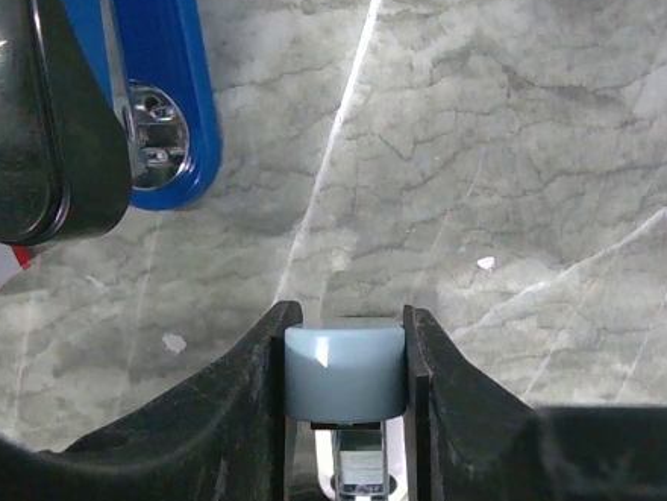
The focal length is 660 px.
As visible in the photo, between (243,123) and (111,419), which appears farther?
(111,419)

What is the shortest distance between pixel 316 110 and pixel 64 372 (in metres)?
0.123

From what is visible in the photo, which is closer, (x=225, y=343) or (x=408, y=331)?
(x=408, y=331)

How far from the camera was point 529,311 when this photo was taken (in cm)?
17.3

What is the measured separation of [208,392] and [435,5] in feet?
0.343

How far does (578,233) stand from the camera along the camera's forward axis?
0.162m

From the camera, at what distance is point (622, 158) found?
0.503 feet

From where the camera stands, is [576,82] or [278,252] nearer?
[576,82]

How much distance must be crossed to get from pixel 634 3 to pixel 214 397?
0.401ft

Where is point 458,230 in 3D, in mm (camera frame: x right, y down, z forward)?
(33, -5, 170)

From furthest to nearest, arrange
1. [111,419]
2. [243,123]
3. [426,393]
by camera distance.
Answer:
[111,419] → [243,123] → [426,393]

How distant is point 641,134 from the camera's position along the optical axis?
15.0cm

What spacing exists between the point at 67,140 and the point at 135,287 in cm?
8.4

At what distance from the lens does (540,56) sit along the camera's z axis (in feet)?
0.492

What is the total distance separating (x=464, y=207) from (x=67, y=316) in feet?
0.421

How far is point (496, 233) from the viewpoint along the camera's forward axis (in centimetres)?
16.7

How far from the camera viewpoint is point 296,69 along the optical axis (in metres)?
0.166

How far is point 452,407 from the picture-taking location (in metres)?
0.085

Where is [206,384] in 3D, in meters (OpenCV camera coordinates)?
(-0.019, 0.020, 0.099)

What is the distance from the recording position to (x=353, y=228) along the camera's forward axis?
17.7cm

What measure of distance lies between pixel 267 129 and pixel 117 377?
9.8 centimetres

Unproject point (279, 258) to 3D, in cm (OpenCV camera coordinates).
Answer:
(-1.5, 0.2, 18.6)

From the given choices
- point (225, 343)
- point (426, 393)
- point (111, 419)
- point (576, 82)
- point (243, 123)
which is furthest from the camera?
point (111, 419)
